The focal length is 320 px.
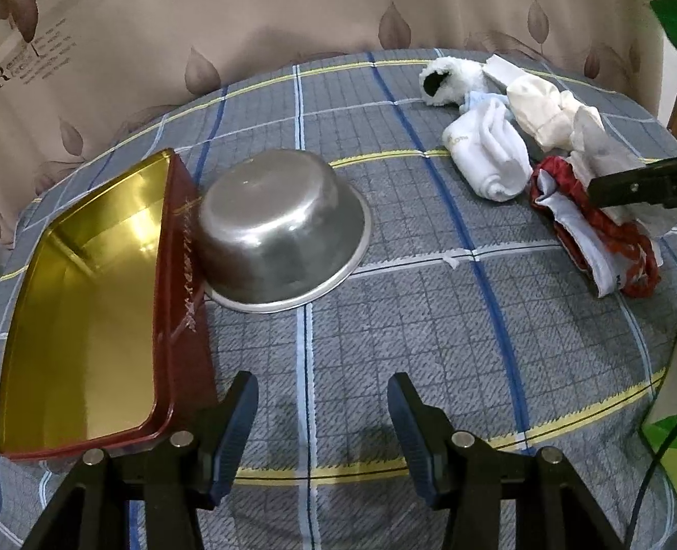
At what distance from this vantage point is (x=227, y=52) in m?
0.339

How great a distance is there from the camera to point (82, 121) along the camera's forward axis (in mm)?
354

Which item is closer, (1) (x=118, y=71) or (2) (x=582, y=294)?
(2) (x=582, y=294)

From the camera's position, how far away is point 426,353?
148 mm

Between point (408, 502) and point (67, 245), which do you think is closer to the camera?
point (408, 502)

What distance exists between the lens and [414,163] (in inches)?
9.28

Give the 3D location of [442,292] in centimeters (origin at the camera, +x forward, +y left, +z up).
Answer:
(16.6, -5.8, -0.9)

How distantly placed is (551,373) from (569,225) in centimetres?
9.6

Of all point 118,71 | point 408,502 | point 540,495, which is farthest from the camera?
point 118,71

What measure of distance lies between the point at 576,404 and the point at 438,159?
0.203 metres

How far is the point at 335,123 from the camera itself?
0.289 m

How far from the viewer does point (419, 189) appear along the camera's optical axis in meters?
0.217

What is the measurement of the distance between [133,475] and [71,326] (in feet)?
0.736

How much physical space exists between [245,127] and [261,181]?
0.604ft

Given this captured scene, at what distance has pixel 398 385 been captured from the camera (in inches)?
4.11

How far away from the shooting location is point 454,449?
0.069m

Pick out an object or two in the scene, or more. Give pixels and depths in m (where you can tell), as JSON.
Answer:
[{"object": "plaid-covered counter", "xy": [429, 309], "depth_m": 0.162}, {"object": "upturned steel bowl", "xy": [276, 238], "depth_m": 0.163}, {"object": "gold-lined tin", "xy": [87, 309], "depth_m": 0.203}, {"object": "red-edged cloth", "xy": [603, 233]}]

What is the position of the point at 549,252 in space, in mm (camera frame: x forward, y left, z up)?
(171, -138, 17)
